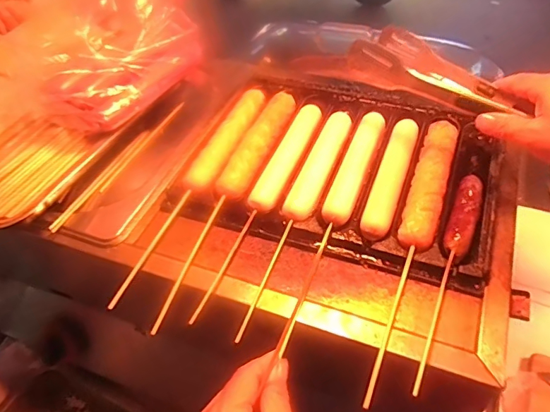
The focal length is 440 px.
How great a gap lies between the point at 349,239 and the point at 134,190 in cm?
24.8

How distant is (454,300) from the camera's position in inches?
13.93

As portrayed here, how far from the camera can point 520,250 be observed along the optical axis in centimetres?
66.4

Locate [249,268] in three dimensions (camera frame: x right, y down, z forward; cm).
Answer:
(-2.3, 5.6, 39.2)

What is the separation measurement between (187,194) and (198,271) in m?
0.093

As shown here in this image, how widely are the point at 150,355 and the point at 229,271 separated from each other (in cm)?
22.3

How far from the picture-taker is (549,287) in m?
0.635

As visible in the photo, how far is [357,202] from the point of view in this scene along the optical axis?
16.58 inches

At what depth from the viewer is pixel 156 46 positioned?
0.487 m

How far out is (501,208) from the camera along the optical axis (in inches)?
16.09

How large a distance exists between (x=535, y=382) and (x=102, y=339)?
0.537 m

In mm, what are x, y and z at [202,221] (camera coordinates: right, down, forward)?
(-71, 15, 429)

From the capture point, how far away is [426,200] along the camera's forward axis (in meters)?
0.402

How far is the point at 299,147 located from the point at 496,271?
0.725ft

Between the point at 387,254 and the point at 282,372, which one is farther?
the point at 387,254

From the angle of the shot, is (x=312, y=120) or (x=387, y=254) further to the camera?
(x=312, y=120)

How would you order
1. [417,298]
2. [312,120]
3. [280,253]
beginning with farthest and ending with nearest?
1. [312,120]
2. [280,253]
3. [417,298]

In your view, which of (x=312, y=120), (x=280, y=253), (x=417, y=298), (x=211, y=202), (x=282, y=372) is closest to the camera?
(x=282, y=372)

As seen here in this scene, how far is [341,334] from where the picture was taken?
0.344 meters

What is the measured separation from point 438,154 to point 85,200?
36.7 centimetres

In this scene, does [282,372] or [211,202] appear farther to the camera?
[211,202]

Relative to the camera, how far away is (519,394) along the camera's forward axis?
20.98 inches

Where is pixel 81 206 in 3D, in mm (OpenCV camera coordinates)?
(-201, 0, 458)
